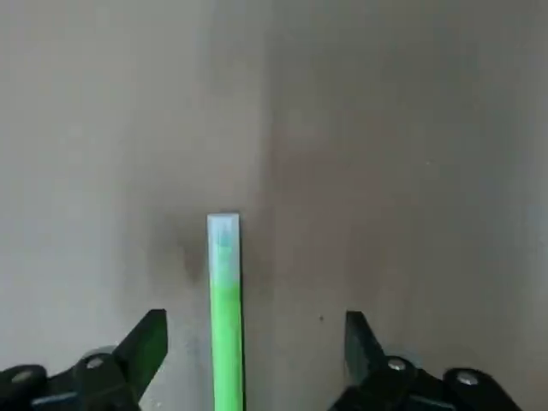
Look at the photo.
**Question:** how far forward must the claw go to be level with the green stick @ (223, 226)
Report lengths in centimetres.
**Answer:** 1.1 centimetres in the pointing direction.

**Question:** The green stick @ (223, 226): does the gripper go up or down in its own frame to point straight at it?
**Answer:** Move the gripper up.

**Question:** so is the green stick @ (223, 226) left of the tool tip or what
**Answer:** yes

